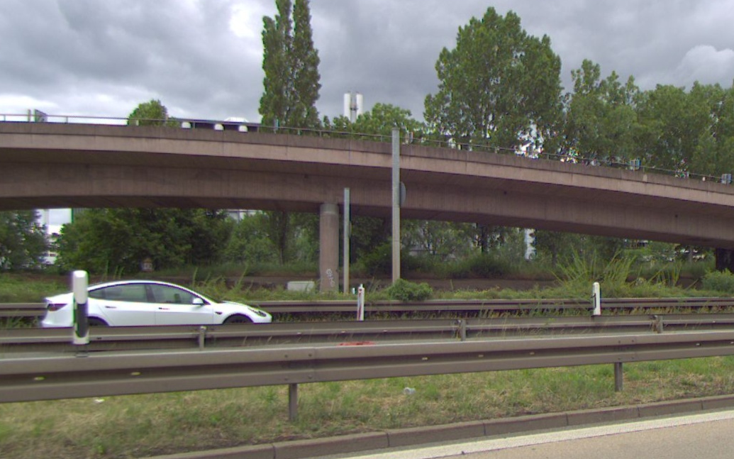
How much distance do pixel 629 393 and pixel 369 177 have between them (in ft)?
101

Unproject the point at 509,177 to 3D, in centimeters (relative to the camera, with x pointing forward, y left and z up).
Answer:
(3752, -778, 273)

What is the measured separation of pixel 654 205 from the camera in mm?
40681

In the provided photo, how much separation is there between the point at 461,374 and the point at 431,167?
28.3 m

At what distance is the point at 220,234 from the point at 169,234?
4.83 meters

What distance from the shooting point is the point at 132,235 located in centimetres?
4941

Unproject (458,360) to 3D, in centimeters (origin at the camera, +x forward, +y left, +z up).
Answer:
(697, -93, -127)

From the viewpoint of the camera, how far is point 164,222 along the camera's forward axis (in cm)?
5094

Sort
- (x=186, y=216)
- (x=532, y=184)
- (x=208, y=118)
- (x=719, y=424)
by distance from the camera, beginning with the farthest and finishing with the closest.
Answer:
(x=186, y=216)
(x=532, y=184)
(x=208, y=118)
(x=719, y=424)

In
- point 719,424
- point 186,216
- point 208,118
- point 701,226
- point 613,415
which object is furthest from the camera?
point 186,216

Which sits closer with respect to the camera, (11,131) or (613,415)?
(613,415)

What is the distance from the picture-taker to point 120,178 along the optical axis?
3776 cm

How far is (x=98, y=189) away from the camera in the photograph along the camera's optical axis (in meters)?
37.8

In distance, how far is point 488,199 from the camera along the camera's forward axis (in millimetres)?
38464

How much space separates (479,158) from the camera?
118ft

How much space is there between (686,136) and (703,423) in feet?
190

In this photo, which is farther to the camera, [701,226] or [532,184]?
[701,226]

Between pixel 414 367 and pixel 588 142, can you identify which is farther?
pixel 588 142

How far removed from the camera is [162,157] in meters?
37.2

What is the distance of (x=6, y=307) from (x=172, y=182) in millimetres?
20104

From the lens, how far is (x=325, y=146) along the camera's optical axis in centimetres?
3520

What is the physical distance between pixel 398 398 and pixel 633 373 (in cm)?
366

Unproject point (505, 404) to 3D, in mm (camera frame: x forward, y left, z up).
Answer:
(6998, -1429, -1738)
